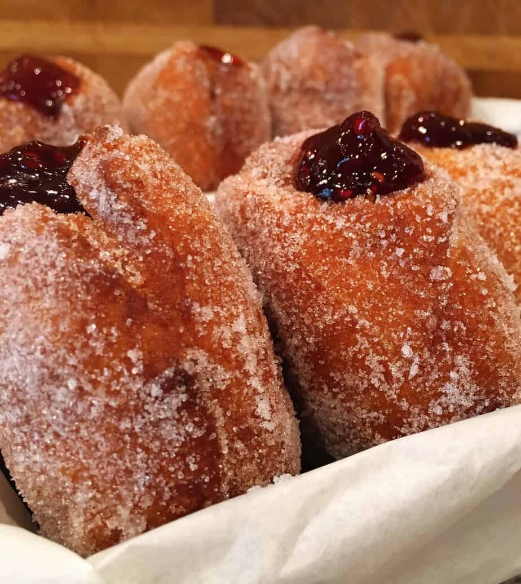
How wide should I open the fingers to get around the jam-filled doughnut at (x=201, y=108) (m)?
0.069 m or so.
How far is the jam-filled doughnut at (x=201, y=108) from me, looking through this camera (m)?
Somewhere near 0.481 m.
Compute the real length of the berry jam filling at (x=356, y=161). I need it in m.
About 0.039 m.
